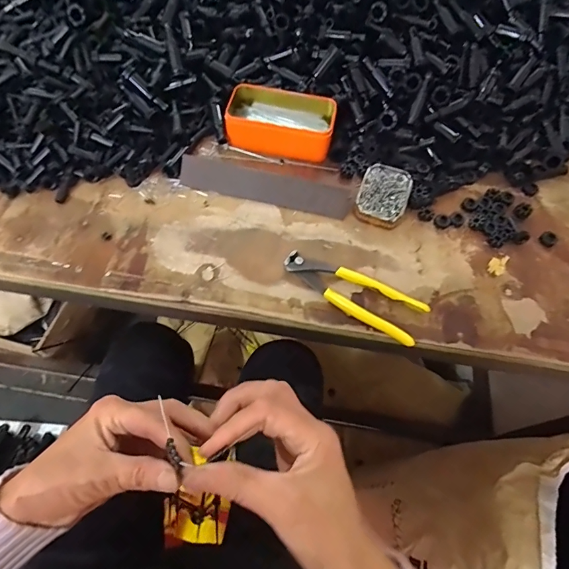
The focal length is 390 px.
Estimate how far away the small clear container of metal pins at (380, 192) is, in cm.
50.5
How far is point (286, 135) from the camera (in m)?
0.526
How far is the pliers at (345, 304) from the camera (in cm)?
44.7
